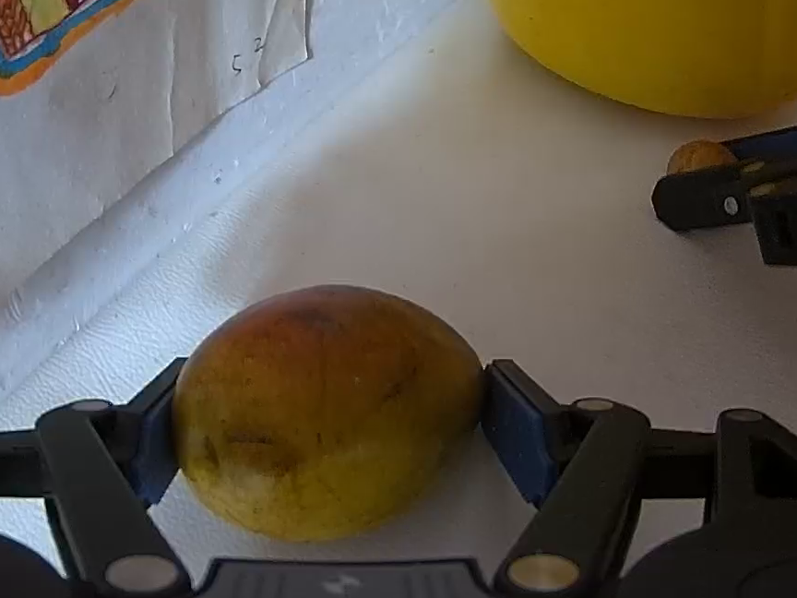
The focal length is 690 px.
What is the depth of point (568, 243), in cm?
20.9
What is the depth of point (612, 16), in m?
0.222
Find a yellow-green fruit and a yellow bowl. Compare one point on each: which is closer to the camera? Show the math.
Yellow-green fruit: at (323, 408), depth ≈ 10.5 cm
Yellow bowl: at (656, 8), depth ≈ 20.9 cm
Compare the depths: 10.5 < 20.9
Closer: yellow-green fruit
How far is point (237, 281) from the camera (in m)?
0.201
